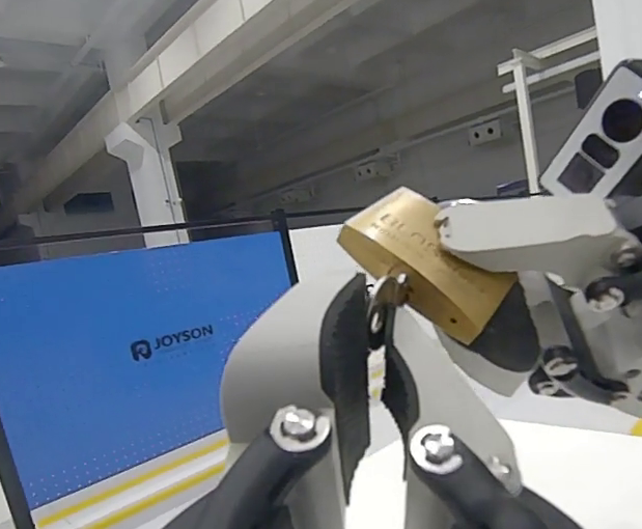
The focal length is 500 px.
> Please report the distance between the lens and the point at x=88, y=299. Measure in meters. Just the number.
2.12
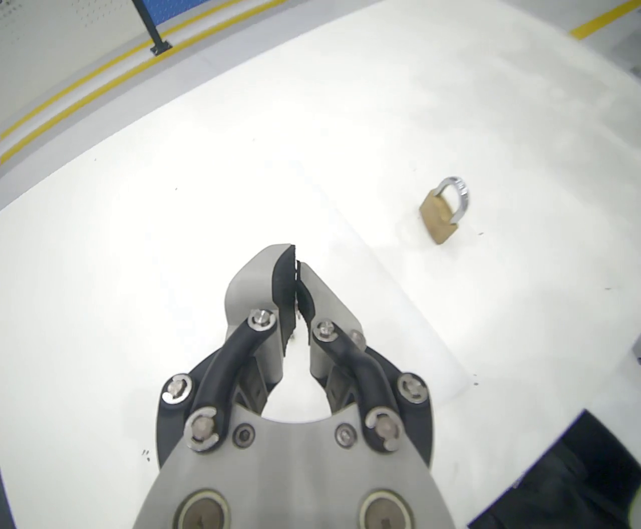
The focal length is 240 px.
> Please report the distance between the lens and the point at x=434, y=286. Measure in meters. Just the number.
0.22
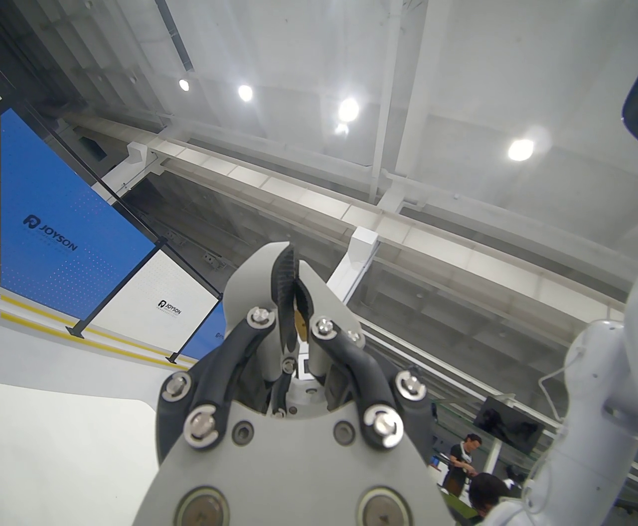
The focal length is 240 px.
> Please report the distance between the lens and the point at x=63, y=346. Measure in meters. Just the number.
1.68
